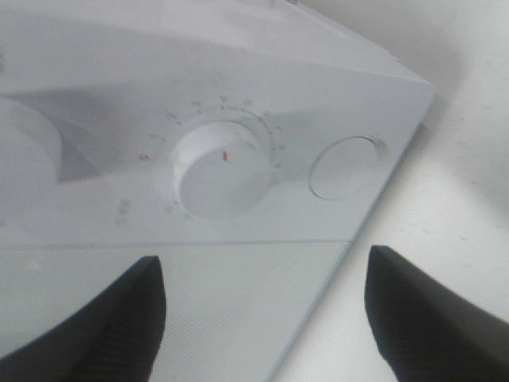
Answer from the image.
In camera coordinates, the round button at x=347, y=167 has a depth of nineteen centimetres.
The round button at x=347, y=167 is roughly four centimetres across.
